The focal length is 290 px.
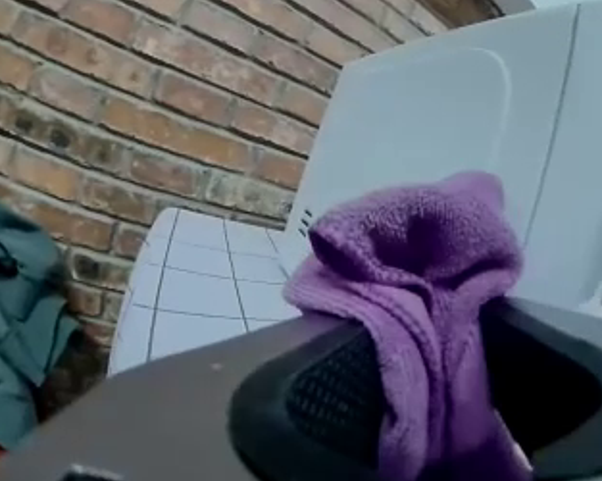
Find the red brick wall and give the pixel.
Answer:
[39,10]

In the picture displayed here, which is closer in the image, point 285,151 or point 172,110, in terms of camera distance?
point 172,110

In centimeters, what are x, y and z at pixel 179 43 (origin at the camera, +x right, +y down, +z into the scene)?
(-20.6, -27.2, 39.7)

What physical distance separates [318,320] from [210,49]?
46.7cm

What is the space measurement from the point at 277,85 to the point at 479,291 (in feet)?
1.545

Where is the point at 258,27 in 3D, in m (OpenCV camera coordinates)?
(-0.096, -0.329, 0.416)

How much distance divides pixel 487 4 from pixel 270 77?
0.622 m

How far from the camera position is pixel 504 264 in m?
0.087

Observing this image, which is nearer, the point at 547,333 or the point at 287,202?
the point at 547,333

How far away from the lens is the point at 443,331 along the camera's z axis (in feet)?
0.299

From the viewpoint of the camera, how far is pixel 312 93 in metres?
0.478

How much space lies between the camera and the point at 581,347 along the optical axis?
2.02 inches

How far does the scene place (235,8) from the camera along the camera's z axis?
393 millimetres

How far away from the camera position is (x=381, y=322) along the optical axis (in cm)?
9.1

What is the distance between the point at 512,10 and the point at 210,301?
2.817ft

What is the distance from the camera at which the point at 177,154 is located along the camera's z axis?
0.459m

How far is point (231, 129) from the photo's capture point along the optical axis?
0.467 metres

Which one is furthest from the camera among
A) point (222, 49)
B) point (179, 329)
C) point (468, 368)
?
point (222, 49)
